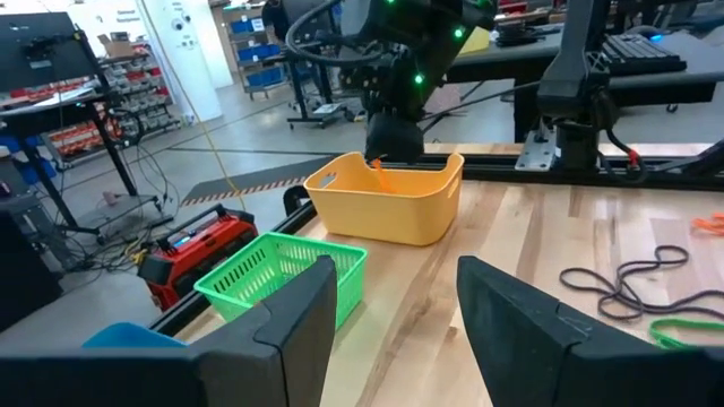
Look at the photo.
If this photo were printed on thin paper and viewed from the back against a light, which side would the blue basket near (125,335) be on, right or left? right
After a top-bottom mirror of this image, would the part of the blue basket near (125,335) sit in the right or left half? left
